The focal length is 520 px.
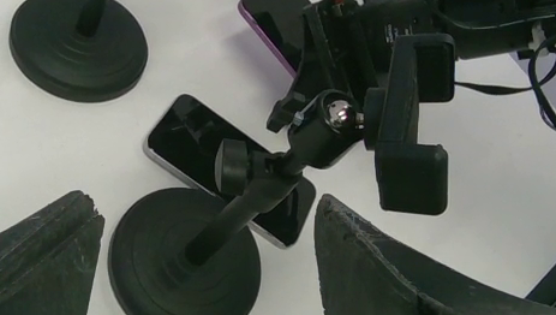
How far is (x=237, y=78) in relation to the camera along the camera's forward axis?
1.600 ft

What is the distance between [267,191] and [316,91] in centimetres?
19.1

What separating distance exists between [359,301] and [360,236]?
0.043 ft

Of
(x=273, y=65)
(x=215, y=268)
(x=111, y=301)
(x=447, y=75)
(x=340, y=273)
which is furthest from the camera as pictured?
(x=273, y=65)

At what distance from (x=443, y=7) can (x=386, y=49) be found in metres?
0.056

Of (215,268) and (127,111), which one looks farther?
(127,111)

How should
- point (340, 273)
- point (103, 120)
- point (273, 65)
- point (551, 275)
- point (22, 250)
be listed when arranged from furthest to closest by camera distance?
point (551, 275), point (273, 65), point (103, 120), point (340, 273), point (22, 250)

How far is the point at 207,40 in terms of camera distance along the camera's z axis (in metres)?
0.494

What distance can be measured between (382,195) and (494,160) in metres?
0.468

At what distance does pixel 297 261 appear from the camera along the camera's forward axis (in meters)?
0.421

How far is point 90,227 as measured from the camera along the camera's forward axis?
0.133m

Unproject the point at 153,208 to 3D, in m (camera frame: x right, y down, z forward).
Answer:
(-0.090, 0.037, 0.368)

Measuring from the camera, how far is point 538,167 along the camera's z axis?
26.09 inches

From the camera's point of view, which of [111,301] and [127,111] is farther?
[127,111]

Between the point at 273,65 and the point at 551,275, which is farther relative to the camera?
the point at 551,275

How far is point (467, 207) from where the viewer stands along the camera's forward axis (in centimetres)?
56.0

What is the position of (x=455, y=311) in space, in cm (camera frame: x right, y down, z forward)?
(2.2, 1.9, 6.8)

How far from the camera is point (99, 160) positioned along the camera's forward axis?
37.8 centimetres

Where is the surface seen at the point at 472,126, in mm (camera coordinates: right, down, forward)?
(225, -36, 636)

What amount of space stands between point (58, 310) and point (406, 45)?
0.176 m

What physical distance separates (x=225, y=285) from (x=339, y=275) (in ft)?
0.847

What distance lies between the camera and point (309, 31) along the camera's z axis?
1.340 feet

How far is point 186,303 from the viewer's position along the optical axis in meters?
0.341
